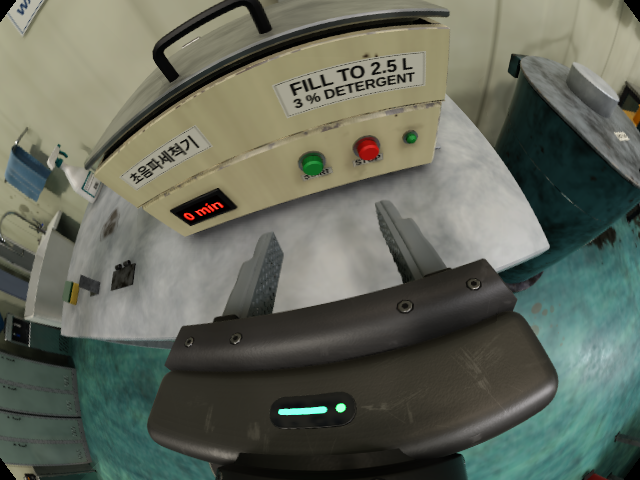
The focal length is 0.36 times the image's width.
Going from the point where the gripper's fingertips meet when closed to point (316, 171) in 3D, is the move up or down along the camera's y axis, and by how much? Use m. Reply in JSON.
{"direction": "up", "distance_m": 0.064}

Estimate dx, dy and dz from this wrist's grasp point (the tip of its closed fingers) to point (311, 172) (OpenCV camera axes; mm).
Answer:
(-13, -63, 83)

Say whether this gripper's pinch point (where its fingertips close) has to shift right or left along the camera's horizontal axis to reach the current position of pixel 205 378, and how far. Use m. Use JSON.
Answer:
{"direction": "left", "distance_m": 0.037}

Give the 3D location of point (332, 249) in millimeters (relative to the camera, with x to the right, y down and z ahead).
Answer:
(14, 11, 268)

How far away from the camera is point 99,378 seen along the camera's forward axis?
1.180 metres

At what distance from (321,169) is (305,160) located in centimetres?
1.9

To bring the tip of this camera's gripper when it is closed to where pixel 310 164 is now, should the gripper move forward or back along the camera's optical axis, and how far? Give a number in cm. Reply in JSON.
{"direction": "forward", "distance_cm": 7.2}

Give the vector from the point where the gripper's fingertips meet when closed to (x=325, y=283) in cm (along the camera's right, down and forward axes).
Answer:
(0.2, 5.5, 10.1)

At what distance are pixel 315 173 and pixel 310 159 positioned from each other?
0.018 metres

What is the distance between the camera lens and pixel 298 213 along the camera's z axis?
30.0 cm

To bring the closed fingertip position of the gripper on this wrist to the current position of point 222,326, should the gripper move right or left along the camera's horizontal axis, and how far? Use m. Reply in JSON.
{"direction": "left", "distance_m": 0.037}

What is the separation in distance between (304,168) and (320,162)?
17 mm

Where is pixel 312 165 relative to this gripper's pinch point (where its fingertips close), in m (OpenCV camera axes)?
(-0.012, -0.068, 0.074)

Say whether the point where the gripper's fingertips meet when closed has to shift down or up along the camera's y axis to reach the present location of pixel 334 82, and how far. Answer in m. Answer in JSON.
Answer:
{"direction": "up", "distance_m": 0.120}

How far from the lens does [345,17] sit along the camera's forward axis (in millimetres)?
109

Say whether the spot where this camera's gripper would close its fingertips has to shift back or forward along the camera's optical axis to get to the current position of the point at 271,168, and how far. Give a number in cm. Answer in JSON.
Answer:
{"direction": "forward", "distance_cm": 8.4}

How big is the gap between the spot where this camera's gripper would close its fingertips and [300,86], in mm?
117

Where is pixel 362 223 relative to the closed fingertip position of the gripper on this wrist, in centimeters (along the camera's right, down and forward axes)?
(4.6, -1.3, 11.9)

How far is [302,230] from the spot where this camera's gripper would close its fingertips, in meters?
0.139

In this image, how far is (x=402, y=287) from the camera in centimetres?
6.2
